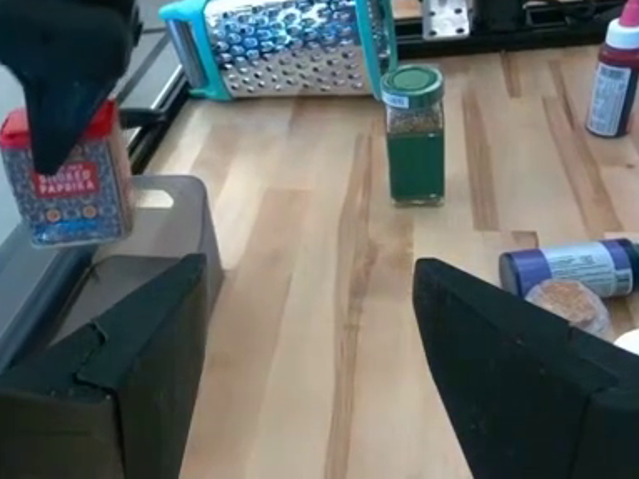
- Nudging the green-lidded jar sideways with fingers on its left side in the camera's view: away from the gripper or toward the gripper?
= away from the gripper
- If the camera panned right, would the container seen at [75, 202]'s distance from the centre of the view grow?
= yes
- If the gripper needs to reach the green-lidded jar, does it go right or left from the camera's viewpoint?
= right
